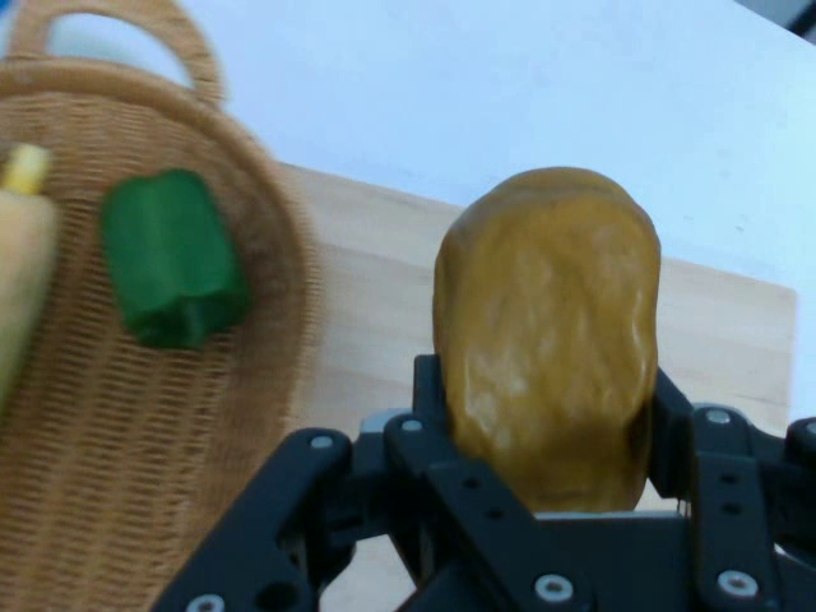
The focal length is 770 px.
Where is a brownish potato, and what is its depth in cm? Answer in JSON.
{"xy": [548, 273], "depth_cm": 16.2}
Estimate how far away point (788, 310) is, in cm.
48.5
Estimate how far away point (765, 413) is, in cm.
46.1
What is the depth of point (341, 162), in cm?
47.5
